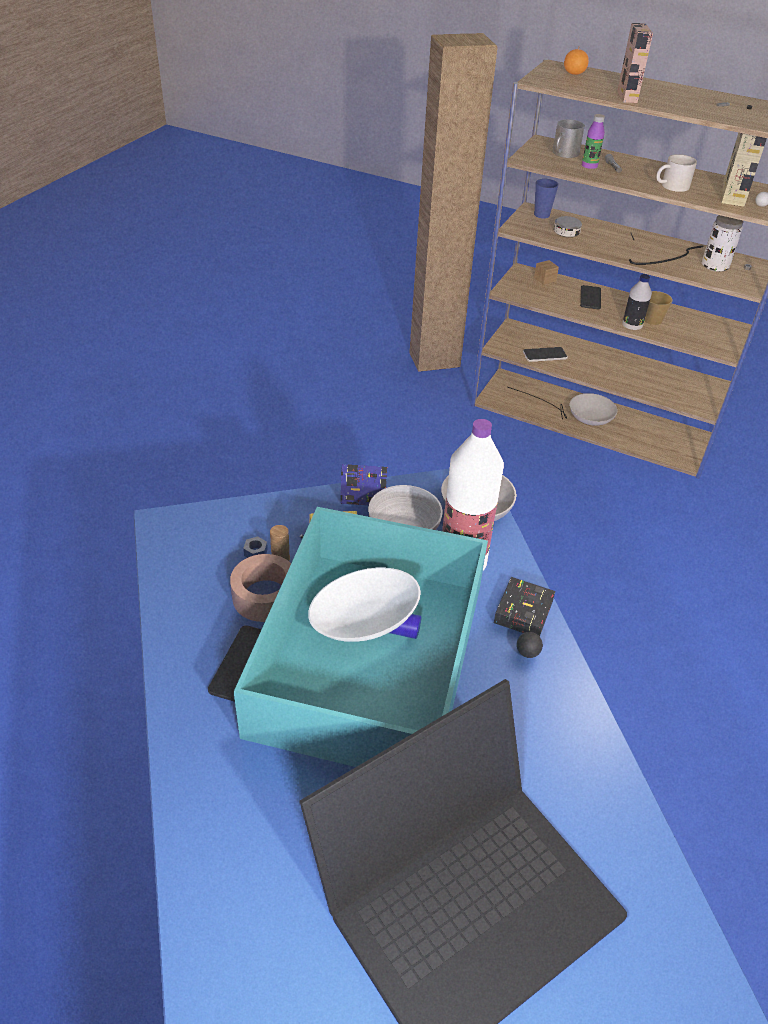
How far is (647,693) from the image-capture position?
2364mm

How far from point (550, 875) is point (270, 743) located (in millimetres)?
438

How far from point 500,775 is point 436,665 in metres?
0.248

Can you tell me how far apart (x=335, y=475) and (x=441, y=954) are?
199.1cm

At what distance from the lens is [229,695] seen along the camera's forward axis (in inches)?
54.18

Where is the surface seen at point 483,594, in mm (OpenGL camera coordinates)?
(176, -146, -1560)

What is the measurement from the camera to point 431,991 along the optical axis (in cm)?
107.3

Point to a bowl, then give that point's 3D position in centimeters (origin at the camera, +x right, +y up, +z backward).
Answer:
(407,506), at (4.5, 1.1, -169.3)

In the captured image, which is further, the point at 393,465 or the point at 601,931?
the point at 393,465

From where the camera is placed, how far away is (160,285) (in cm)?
382.9

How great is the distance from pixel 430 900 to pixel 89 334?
2.941 m

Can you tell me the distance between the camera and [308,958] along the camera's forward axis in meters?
1.106

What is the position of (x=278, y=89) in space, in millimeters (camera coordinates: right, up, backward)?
(-563, 2256, -4721)

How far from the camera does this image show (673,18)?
3.697 m

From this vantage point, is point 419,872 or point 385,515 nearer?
point 419,872

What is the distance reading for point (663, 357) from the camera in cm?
356.6

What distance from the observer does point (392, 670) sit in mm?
1429

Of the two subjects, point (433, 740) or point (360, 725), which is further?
point (360, 725)
